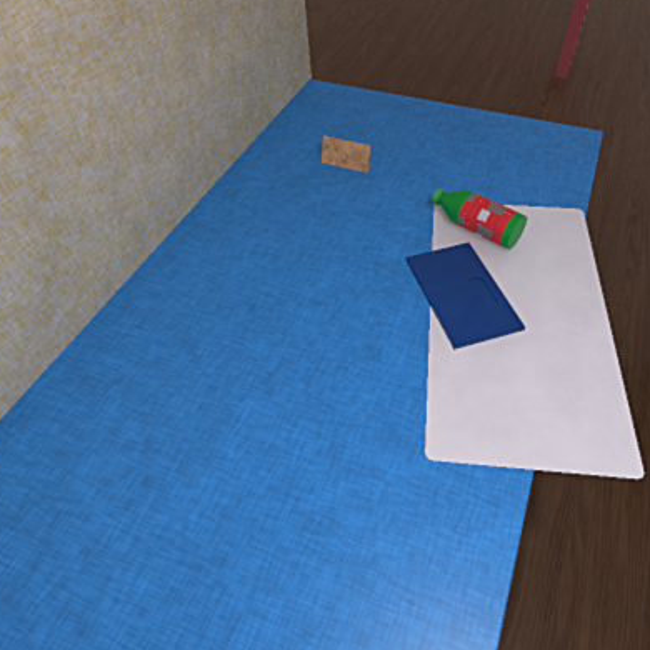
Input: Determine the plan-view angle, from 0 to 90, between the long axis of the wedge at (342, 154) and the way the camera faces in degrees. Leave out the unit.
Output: 61
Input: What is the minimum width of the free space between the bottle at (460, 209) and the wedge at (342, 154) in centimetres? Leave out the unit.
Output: 18.3
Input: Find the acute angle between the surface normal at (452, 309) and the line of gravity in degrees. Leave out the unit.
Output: 0
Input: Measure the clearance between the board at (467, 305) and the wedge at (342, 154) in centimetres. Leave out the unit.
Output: 27.8
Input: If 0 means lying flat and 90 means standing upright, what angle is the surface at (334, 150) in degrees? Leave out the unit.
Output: 70
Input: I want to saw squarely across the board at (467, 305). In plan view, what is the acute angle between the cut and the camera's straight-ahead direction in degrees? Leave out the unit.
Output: 75
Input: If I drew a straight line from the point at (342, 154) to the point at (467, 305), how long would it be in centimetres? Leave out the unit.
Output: 47.3
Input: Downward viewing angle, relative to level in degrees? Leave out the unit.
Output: 50
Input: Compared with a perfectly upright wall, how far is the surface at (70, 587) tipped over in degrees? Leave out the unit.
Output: 90
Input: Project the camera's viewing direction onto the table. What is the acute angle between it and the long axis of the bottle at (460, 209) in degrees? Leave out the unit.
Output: 43
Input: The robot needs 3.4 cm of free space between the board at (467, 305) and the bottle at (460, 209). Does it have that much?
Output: no
